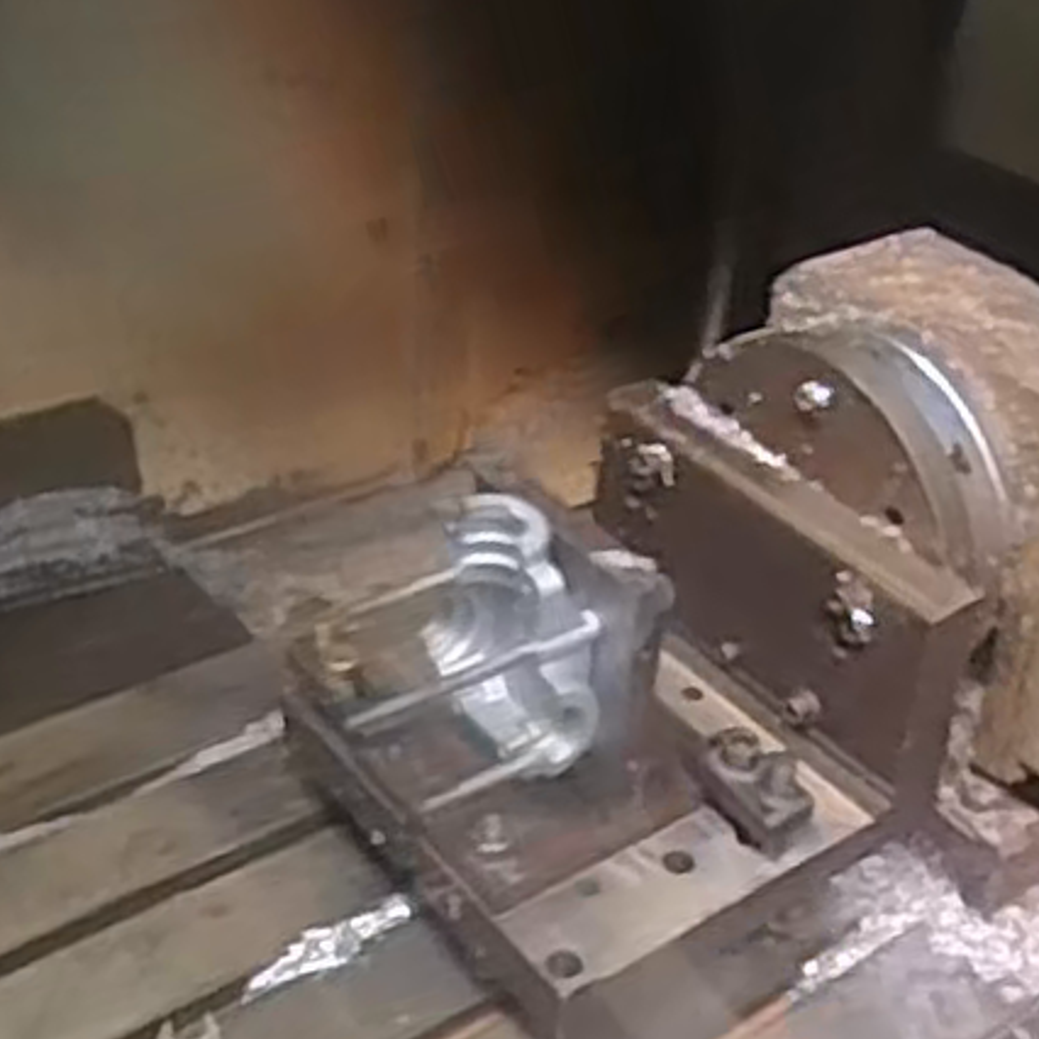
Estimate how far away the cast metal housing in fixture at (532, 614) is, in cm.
94.3
